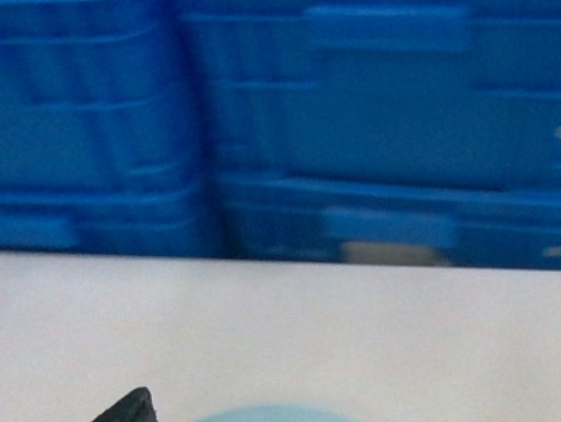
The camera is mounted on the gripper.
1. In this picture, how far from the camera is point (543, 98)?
16.3in
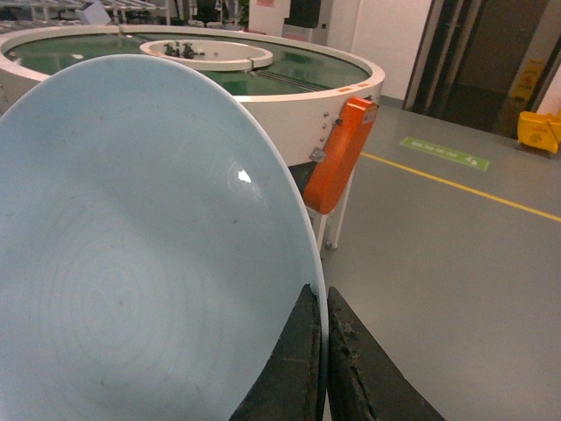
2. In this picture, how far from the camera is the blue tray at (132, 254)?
5.5in
